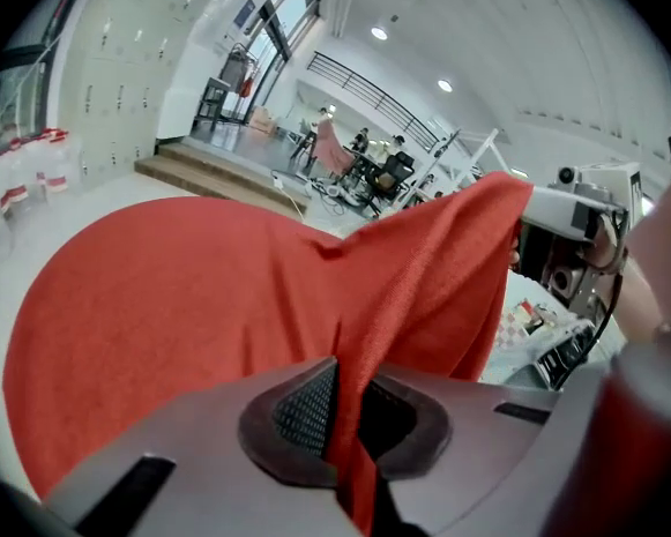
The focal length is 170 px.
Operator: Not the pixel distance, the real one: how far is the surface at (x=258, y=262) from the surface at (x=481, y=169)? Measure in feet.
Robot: 9.6 feet
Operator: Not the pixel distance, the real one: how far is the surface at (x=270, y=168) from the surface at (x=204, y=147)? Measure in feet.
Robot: 2.7 feet
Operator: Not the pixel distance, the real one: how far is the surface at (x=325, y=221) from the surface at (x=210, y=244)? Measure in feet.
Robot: 6.8 feet
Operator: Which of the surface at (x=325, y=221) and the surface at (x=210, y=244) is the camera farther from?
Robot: the surface at (x=325, y=221)
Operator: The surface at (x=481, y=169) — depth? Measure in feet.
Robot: 5.8 feet
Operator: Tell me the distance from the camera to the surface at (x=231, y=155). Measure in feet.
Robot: 5.3 feet
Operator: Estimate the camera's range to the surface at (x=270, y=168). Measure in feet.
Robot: 6.1 feet
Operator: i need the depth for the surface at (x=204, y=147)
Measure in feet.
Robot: 4.8 feet
